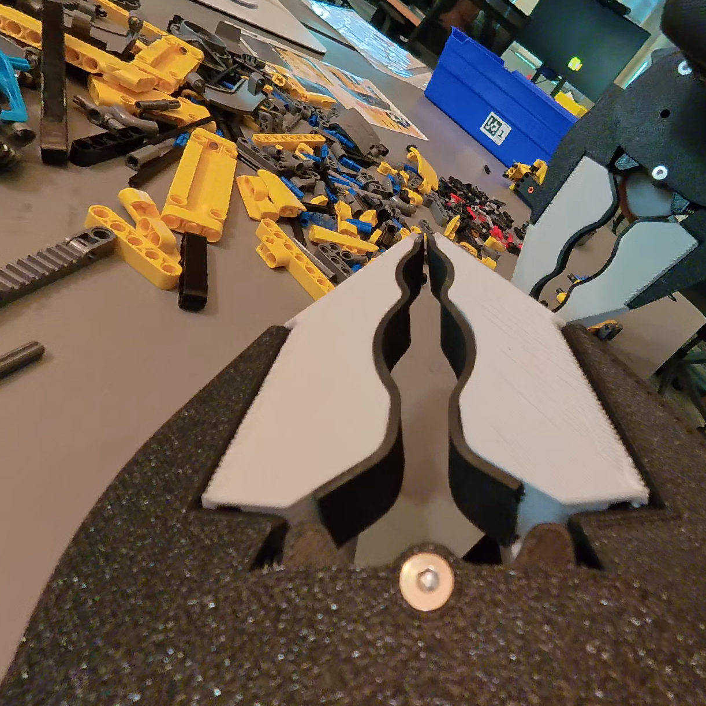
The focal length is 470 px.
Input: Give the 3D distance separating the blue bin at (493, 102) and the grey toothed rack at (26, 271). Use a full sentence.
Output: A straight line from the blue bin at (493, 102) to the grey toothed rack at (26, 271) would be 62.8 cm long.
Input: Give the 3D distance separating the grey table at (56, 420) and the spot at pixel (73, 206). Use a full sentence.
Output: A straight line from the grey table at (56, 420) to the spot at pixel (73, 206) would be 9.1 cm long.
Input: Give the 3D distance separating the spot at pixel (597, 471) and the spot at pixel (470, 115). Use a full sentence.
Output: A straight line from the spot at pixel (597, 471) to the spot at pixel (470, 115) would be 68.7 cm long.
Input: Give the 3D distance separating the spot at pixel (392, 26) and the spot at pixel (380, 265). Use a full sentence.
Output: A straight line from the spot at pixel (392, 26) to the spot at pixel (380, 265) would be 254.3 cm long.
